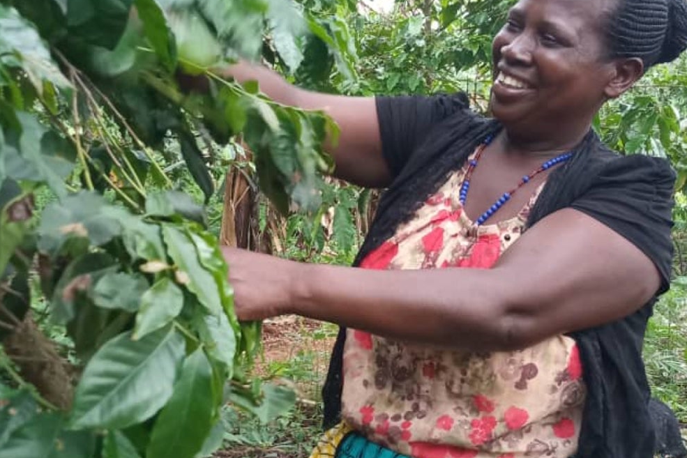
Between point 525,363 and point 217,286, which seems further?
point 525,363

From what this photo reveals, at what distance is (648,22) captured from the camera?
1217 mm

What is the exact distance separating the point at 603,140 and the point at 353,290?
179cm

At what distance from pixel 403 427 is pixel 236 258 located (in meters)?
0.48

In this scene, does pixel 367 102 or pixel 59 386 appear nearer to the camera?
pixel 59 386

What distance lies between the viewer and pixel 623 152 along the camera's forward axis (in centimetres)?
250

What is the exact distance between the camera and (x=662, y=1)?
122cm

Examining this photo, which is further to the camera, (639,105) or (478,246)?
(639,105)

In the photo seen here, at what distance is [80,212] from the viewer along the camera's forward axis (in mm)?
544

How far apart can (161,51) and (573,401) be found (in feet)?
2.58

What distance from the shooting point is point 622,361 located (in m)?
1.19

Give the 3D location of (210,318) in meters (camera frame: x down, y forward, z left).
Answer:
(0.06, 0.59, 0.09)

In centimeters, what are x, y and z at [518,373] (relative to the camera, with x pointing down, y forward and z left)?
(19, 116, -24)

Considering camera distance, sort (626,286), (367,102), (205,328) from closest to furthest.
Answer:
(205,328)
(626,286)
(367,102)

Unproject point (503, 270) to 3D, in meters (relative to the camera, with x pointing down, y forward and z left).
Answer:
(0.05, 1.00, -0.19)

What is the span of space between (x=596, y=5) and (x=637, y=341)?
474 millimetres

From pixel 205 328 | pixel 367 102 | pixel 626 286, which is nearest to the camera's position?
pixel 205 328

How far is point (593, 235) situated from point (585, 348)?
18cm

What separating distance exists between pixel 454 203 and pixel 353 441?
39 centimetres

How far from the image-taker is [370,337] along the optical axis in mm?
1258

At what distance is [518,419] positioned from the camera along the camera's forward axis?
3.83 feet

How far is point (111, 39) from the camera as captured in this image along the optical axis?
66cm

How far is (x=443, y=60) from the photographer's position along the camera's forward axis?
2.78m
